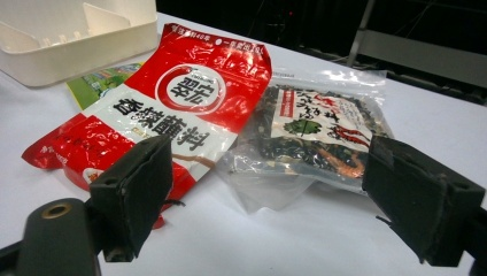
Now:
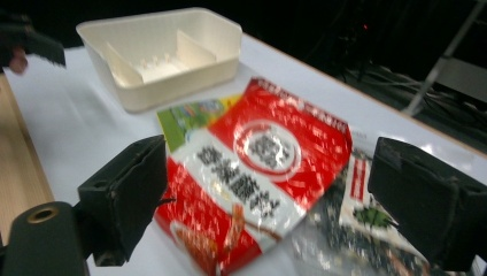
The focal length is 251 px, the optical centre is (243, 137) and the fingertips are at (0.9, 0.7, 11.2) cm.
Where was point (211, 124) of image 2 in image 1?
[128, 79]
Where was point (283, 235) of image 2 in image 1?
[215, 160]
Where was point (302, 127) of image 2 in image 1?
[223, 62]
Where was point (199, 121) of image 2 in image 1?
[116, 81]
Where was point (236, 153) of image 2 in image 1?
[158, 99]
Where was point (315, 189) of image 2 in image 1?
[243, 113]
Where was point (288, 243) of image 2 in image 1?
[222, 165]
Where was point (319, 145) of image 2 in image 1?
[242, 75]
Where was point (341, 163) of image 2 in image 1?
[265, 87]
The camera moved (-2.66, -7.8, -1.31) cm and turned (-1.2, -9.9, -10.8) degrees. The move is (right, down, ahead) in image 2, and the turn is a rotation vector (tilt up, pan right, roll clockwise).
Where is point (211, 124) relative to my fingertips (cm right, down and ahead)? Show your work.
Same point in image 1: (128, 79)
Lens distortion: small
Without the rotation = (128, 79) rotated by (1.2, 9.9, 10.8) degrees = (189, 61)
Parallax in y = 61 - 124 = -63 px
Pixels from centre = 61 - 137 = -76 px
Depth = (focal length · move down - pixels from centre · move ahead) / parallax = (251 · (-7.8) - (-76) · (-1.31)) / (-63) = (-1957.8 - 99.56) / (-63) = -2057.36 / (-63) = 32.7 cm
Right of the camera = (x - centre x) · depth / focal length = (211 - 243) · 32.7 / 251 = -4.2 cm
Down from the camera = (y - centre y) · depth / focal length = (124 - 137) · 32.7 / 251 = -1.7 cm
From the fingertips = (right, down, depth) - fingertips = (-4.2, -1.7, 32.7) - (0.9, 0.7, 11.2) = (-5.1, -2.4, 21.5) cm
Between the fingers? no
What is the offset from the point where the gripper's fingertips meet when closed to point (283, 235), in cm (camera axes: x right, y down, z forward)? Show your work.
Same point in image 1: (215, 160)
Lens distortion: small
Without the rotation = (215, 160) rotated by (1.2, 9.9, 10.8) degrees = (255, 153)
Parallax in y = 153 - 235 = -82 px
Pixels from centre = 153 - 137 = 16 px
Depth = (focal length · move down - pixels from centre · move ahead) / parallax = (251 · (-7.8) - 16 · (-1.31)) / (-82) = (-1957.8 - (-20.96)) / (-82) = -1936.84 / (-82) = 23.6 cm
Right of the camera = (x - centre x) · depth / focal length = (283 - 243) · 23.6 / 251 = 3.8 cm
Down from the camera = (y - centre y) · depth / focal length = (235 - 137) · 23.6 / 251 = 9.2 cm
From the fingertips = (right, down, depth) - fingertips = (3.8, 9.2, 23.6) - (0.9, 0.7, 11.2) = (2.9, 8.5, 12.4) cm
Between the fingers? no
